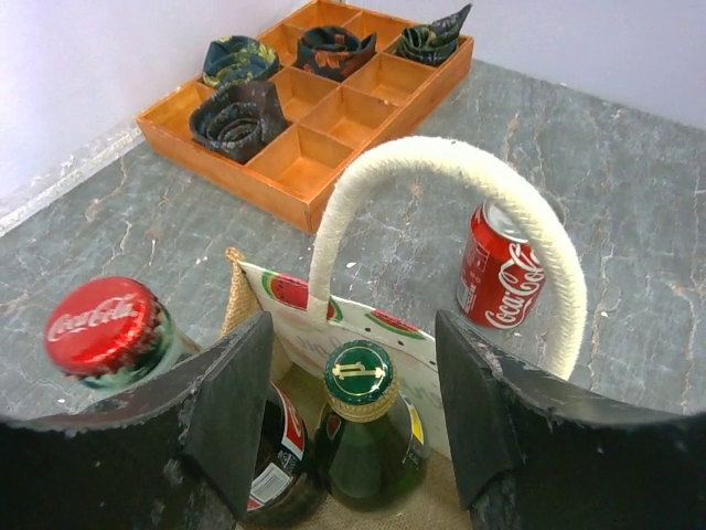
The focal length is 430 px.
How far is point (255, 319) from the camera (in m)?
0.133
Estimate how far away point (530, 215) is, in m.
0.109
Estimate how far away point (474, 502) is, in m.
0.099
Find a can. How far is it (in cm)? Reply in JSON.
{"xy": [501, 282], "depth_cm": 30.2}
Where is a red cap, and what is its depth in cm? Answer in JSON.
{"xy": [102, 326], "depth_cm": 10.4}
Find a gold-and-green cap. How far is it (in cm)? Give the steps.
Pixel: (359, 372)
Opposite edges: (354, 340), (367, 421)
Span in the image = √((367 − 354)² + (421 − 340)²) = 82 px
Actual span ≈ 3.3 cm
Depth = focal length × actual span / span in the image = 430 × 3.3 / 82 = 17.3 cm
